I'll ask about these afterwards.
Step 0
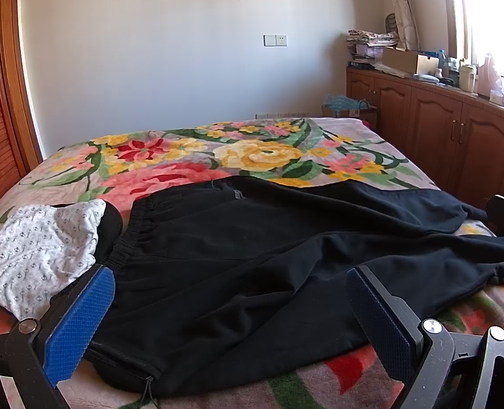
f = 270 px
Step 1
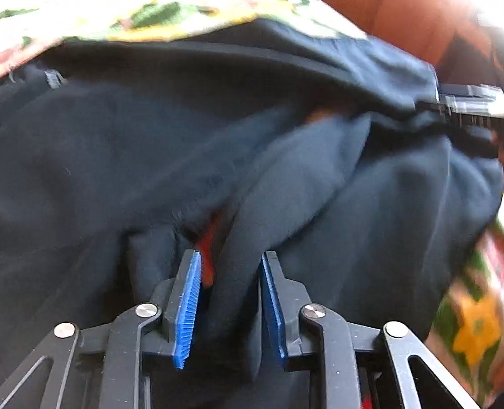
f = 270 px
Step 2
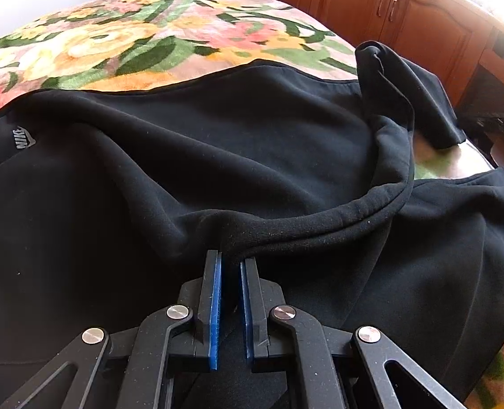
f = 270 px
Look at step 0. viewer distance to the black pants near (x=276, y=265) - 0.4 m
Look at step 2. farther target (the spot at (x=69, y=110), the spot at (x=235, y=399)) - The spot at (x=69, y=110)
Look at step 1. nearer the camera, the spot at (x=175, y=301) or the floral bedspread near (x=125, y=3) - The spot at (x=175, y=301)
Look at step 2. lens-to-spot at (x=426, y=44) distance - 0.7 m
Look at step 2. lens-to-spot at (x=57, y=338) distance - 0.1 m
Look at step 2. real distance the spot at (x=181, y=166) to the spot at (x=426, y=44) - 1.0 m
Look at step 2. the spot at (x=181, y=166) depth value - 0.2 m
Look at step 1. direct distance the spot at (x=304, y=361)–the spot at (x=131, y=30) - 0.5 m
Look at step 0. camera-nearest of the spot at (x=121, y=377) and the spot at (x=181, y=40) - The spot at (x=121, y=377)
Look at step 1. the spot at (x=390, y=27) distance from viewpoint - 0.8 m
